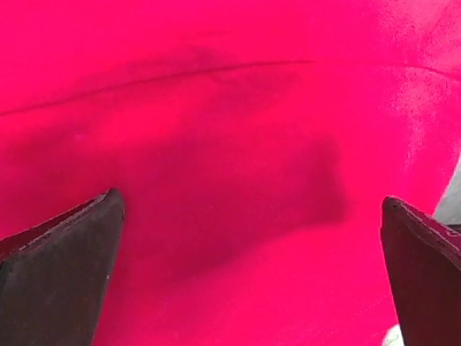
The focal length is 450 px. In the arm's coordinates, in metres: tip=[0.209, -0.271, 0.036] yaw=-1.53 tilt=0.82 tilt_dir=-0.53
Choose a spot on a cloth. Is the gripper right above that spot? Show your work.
Cloth: pixel (250, 51)
Going straight down, the gripper lands at: (222, 187)
Gap right in the picture ≈ 0.011 m
Gap up in the picture ≈ 0.050 m
Picture right, in the arm's axes = (cos(yaw), sin(yaw)) = (cos(-1.53), sin(-1.53)) = (0.041, -0.999)
Picture up, in the arm's axes = (-sin(yaw), cos(yaw)) = (0.999, 0.041)
Move = gap right × picture right + gap up × picture up = 0.011 × (0.041, -0.999) + 0.050 × (0.999, 0.041) = (0.050, -0.009) m
Goal = tip + move = (0.209, -0.271) + (0.050, -0.009) = (0.259, -0.280) m
Length of the move = √(0.050² + (-0.009)²) = 0.051 m
Lined up (within 0.02 m)? 0.051 ≥ 0.02, so no
